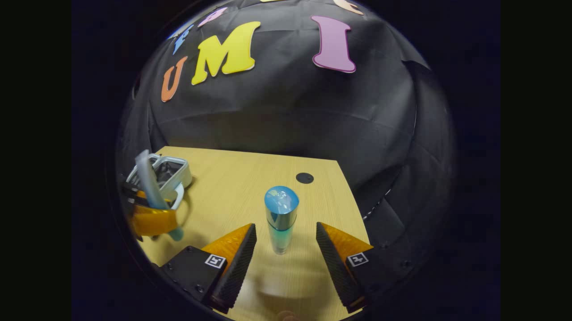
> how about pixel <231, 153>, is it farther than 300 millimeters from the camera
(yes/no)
Yes.
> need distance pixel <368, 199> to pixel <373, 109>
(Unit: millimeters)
About 540 millimeters.
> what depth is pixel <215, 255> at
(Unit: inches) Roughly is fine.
About 3 inches.
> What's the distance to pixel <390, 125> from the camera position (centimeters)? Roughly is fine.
About 46 centimeters.
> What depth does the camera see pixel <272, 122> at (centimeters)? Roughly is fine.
About 51 centimeters.
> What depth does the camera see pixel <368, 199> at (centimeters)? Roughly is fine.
About 67 centimeters.
